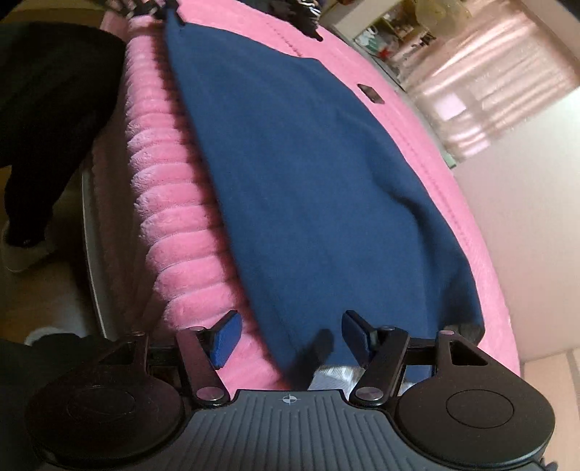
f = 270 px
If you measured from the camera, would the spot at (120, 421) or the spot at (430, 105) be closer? spot at (120, 421)
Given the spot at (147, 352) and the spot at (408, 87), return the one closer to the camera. spot at (147, 352)
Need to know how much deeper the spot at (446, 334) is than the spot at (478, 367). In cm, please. 2.5
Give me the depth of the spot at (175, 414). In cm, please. 4.5
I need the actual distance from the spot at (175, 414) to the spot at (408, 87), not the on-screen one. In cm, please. 260.3
